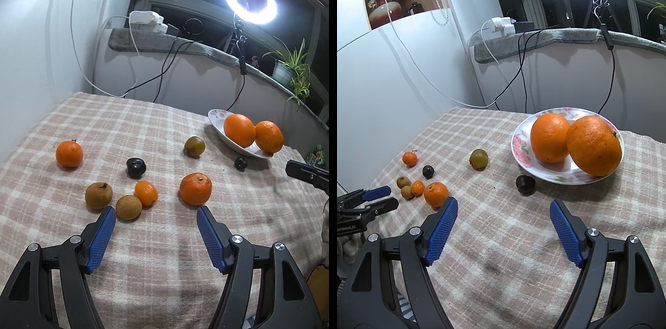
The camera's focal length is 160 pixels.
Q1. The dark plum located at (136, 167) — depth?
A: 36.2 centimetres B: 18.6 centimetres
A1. B

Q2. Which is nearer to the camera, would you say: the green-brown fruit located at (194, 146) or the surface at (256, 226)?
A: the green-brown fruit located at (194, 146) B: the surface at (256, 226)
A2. B

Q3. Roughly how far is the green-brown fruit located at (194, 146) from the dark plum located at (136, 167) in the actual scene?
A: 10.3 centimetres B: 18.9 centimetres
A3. A

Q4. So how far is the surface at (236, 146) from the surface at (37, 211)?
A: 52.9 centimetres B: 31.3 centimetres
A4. B

